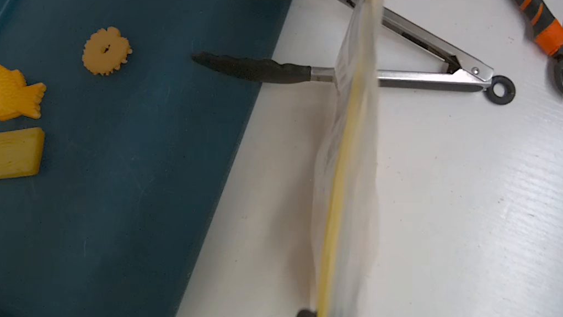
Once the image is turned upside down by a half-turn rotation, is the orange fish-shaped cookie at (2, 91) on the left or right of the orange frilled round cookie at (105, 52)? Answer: right
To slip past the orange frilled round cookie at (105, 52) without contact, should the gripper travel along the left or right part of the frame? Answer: right
